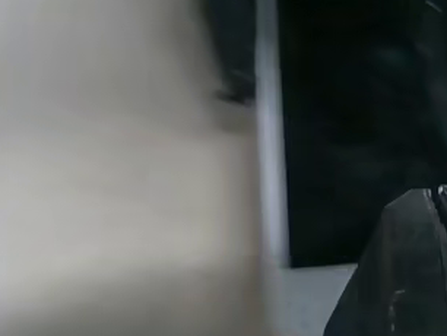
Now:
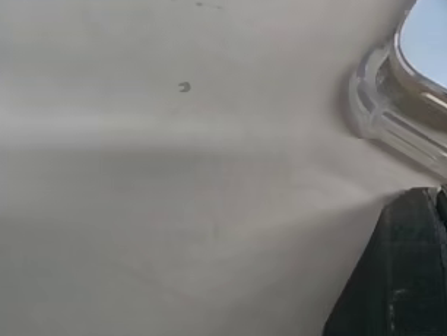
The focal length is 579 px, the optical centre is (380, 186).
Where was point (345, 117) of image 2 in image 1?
out of view
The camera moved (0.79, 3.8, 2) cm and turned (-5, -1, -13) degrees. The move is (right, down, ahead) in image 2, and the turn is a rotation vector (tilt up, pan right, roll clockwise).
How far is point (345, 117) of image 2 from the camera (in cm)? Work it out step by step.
Same point in image 1: out of view, so can't triangulate
Depth by eye ≈ 10.6 cm
